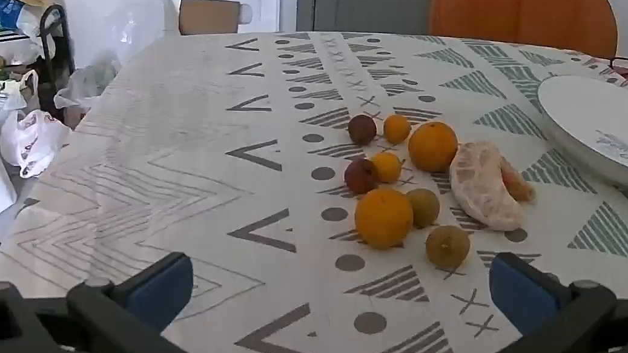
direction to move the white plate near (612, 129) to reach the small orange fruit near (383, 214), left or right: left
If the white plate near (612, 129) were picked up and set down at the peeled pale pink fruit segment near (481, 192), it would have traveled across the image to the left.
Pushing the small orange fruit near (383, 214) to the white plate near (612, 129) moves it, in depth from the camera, farther
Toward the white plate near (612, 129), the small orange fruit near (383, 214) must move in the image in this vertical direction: up.
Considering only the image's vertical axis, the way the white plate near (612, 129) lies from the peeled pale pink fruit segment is up.
